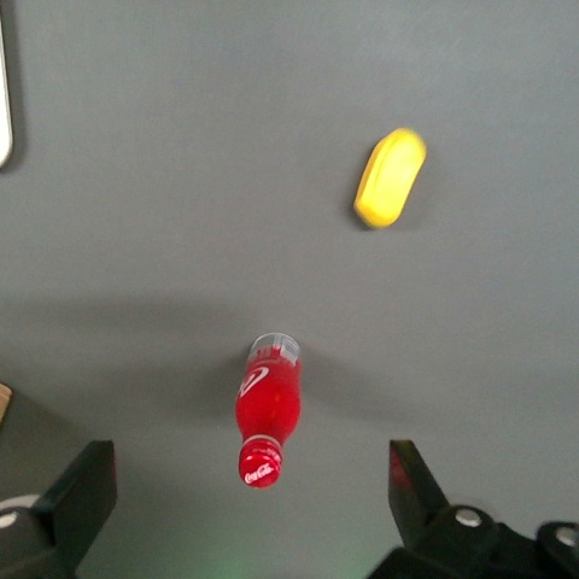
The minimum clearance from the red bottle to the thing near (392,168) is 13 cm.
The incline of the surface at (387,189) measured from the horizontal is 11°.
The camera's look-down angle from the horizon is 75°.
